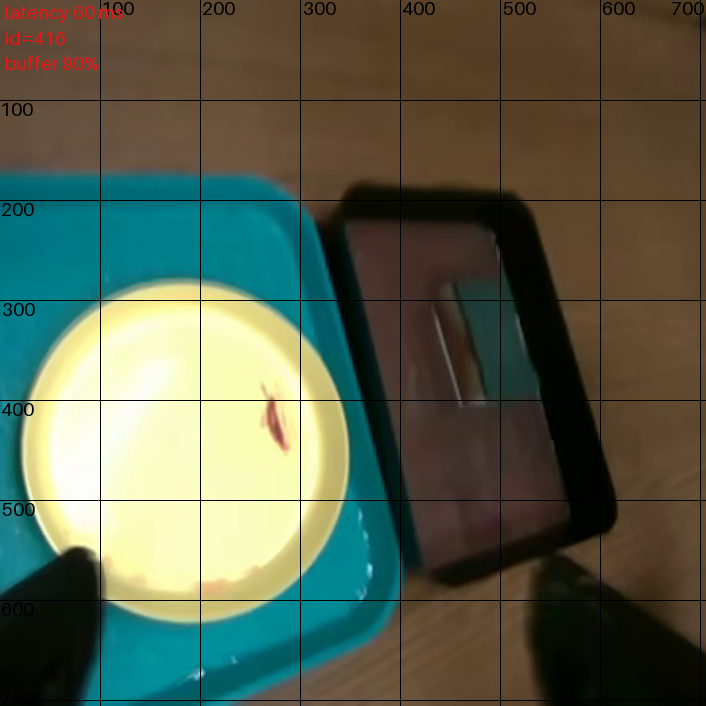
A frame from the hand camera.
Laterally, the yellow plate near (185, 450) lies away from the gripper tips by 7.6 cm to the left.
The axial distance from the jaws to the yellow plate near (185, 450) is 23.5 cm.
